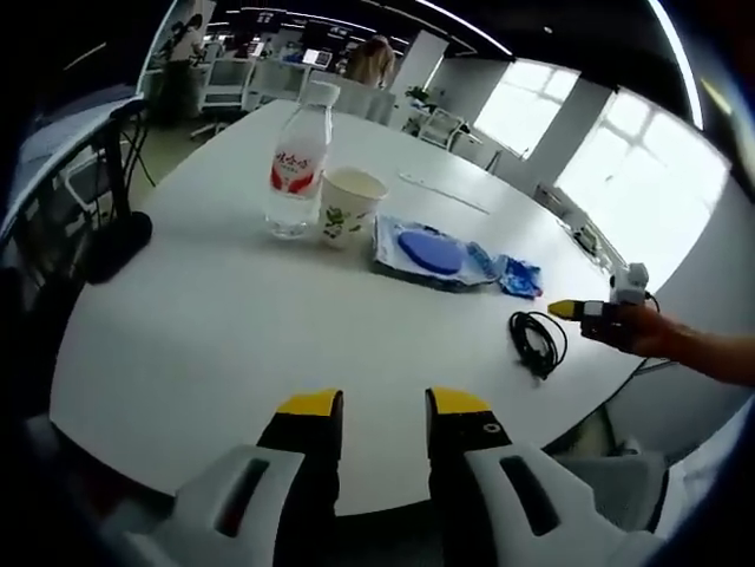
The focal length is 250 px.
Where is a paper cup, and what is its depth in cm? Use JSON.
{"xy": [352, 194], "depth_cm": 23.9}
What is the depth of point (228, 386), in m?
0.149
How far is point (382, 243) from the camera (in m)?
0.312
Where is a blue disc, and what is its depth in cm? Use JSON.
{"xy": [433, 253], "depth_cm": 35.1}
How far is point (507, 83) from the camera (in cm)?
304.9
